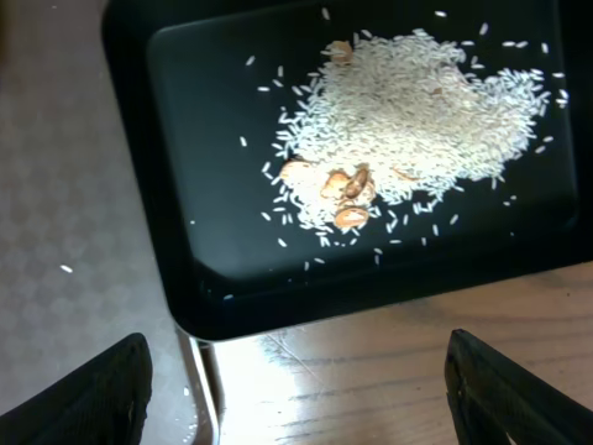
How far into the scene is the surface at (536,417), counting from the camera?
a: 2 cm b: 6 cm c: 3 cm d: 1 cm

b

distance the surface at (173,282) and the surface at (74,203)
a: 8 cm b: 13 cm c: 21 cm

a

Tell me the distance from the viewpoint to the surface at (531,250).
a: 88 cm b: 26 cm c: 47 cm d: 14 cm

b

